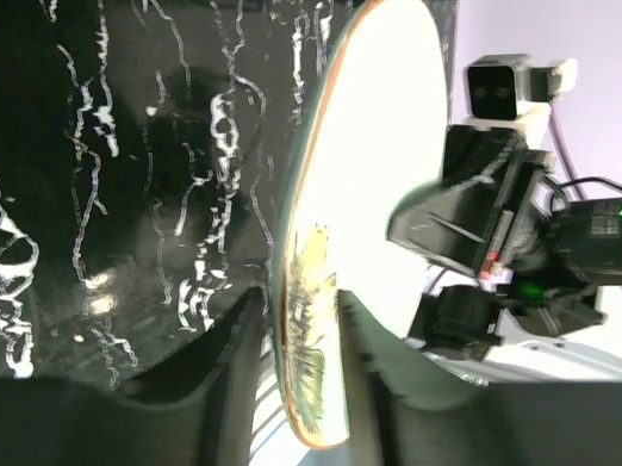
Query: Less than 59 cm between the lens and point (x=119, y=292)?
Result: yes
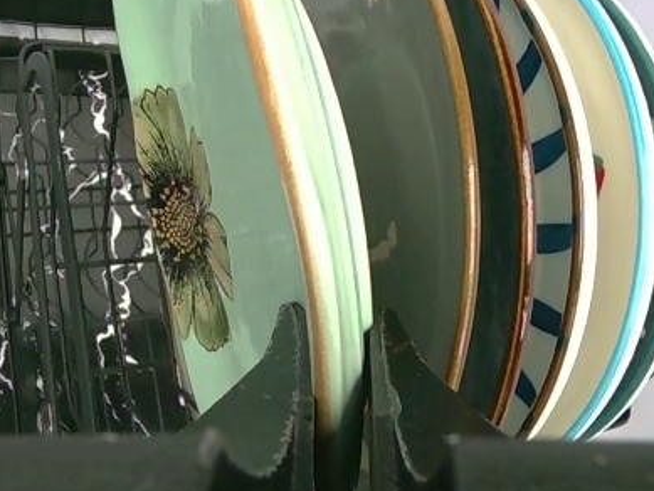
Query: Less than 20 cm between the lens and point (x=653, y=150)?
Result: yes
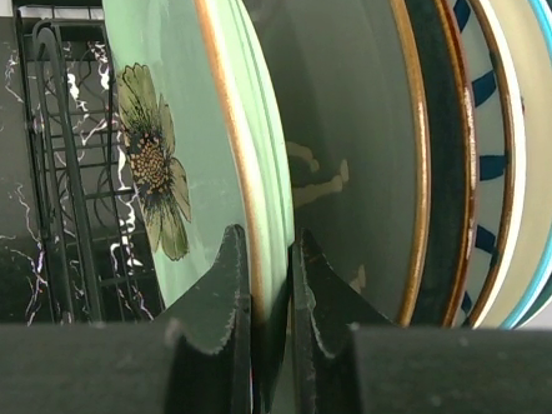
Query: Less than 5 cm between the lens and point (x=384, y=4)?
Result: no
